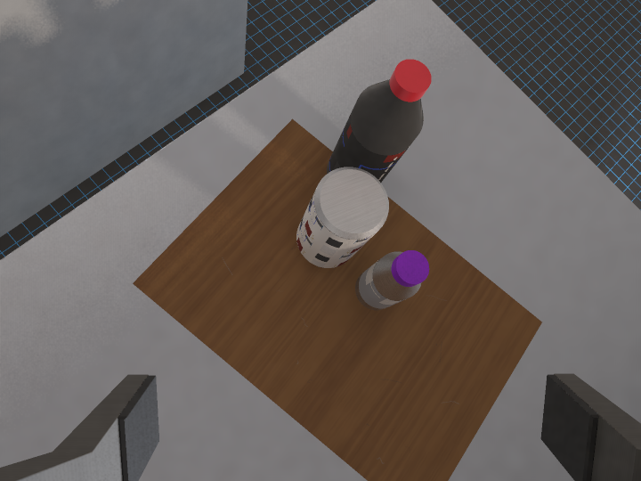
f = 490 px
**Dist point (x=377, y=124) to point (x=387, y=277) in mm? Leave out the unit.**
134

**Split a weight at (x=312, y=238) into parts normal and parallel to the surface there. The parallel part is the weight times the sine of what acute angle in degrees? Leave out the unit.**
90

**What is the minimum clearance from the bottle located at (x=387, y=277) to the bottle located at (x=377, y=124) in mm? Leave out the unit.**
82

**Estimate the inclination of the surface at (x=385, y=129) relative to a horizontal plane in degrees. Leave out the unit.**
64

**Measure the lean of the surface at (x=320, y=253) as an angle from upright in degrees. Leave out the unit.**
0

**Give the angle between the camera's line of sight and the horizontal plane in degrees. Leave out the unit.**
71

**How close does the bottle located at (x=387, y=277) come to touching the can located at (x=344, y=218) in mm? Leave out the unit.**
20

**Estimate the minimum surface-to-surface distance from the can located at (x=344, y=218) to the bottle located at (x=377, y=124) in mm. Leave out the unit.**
22

